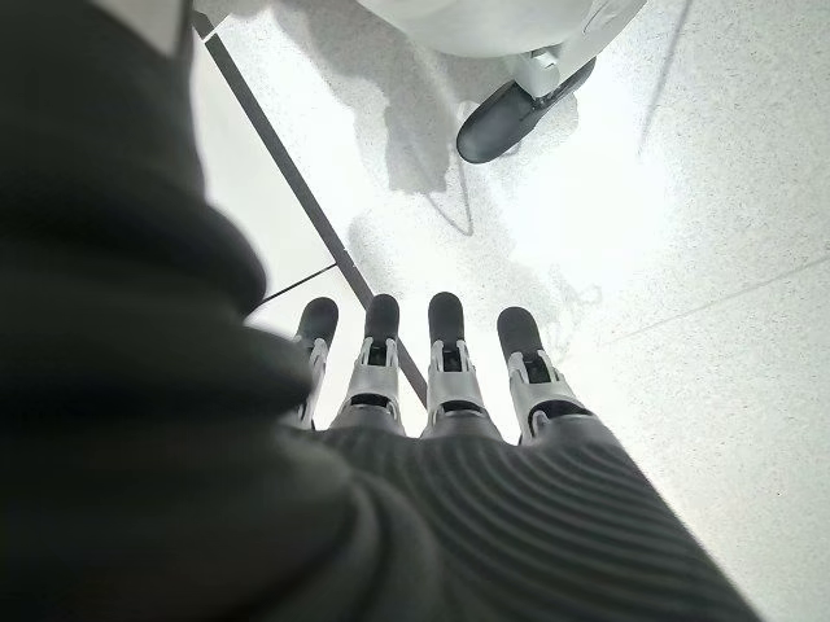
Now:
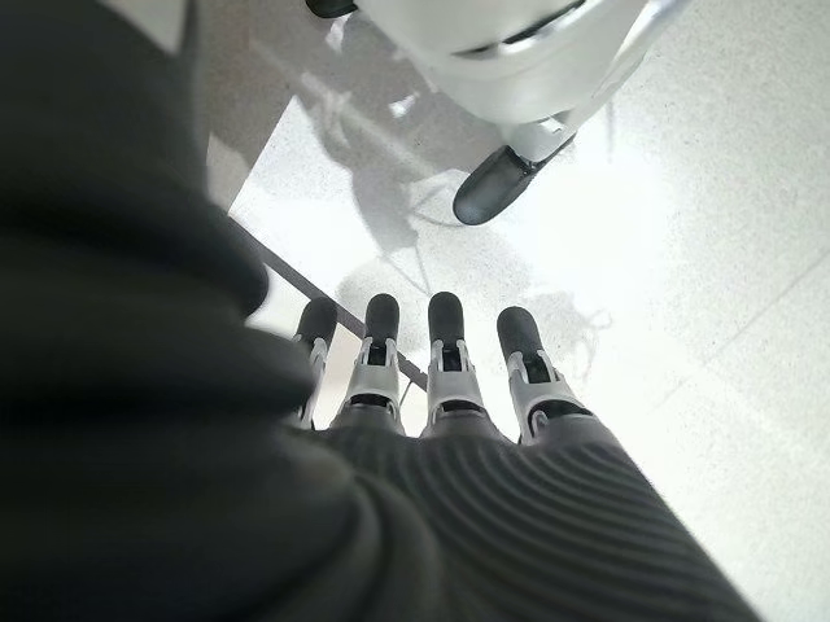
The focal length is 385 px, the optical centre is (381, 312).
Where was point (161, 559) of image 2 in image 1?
on the gripper
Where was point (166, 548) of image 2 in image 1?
on the gripper
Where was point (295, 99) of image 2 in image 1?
out of view
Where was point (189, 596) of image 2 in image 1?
on the gripper
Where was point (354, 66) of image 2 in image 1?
out of view
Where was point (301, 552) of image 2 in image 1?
on the gripper
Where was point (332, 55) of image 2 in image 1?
out of view
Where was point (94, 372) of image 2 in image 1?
on the gripper
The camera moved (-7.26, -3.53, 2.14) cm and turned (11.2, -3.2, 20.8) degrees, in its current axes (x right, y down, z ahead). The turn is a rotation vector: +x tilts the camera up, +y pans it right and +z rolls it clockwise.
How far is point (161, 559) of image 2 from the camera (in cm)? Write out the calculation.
Match in image 1: it moves with the camera, so can't triangulate
Depth by eye ≈ 4.2 cm
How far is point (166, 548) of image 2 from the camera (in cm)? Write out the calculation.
Match in image 1: it moves with the camera, so can't triangulate
Depth by eye ≈ 4.3 cm
